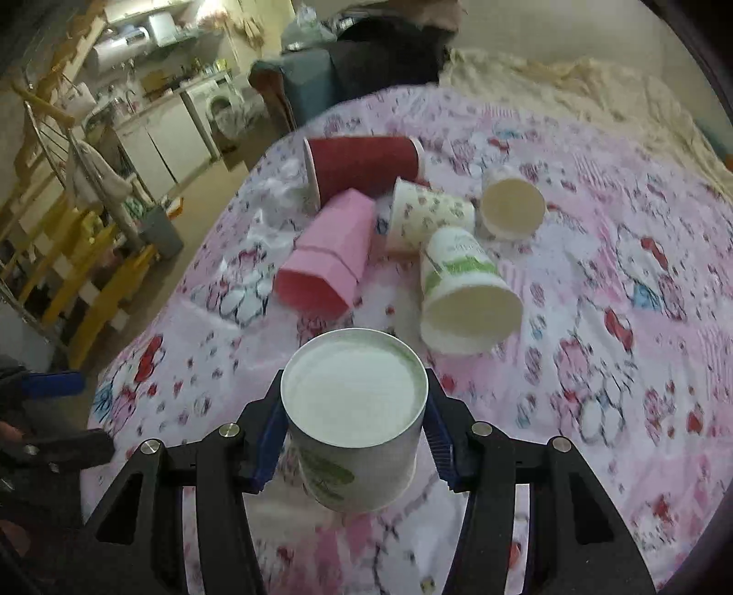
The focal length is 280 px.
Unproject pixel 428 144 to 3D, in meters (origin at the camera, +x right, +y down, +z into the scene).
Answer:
(0.116, -0.253, 0.384)

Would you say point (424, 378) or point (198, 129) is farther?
point (198, 129)

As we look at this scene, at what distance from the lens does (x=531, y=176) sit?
315 millimetres

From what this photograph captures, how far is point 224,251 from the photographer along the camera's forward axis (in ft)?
1.067

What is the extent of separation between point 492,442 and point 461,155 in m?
0.415

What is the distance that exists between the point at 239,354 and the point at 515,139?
0.530m

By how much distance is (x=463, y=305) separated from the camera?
166mm

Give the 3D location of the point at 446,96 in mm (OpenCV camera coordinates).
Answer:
(221, -502, 517)

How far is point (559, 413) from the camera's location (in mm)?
154

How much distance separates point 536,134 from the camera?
393mm

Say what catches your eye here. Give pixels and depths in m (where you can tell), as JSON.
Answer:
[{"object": "plain white cup", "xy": [513, 206], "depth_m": 0.230}, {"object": "pink hexagonal cup", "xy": [330, 256], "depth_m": 0.208}, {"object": "dark red ribbed cup", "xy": [362, 167], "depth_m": 0.268}, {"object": "white paper cup", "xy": [355, 426], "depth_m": 0.089}, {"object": "small patterned cup", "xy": [431, 215], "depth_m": 0.216}, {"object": "bed", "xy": [596, 366]}]

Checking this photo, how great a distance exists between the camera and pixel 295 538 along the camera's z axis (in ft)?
0.423

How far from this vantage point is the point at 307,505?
0.148 metres

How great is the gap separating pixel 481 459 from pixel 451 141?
456 millimetres

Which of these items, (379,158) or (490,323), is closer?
(490,323)

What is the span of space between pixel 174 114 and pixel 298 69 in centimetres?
223.6

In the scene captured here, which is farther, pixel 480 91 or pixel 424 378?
pixel 480 91

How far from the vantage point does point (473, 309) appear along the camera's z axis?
0.555ft
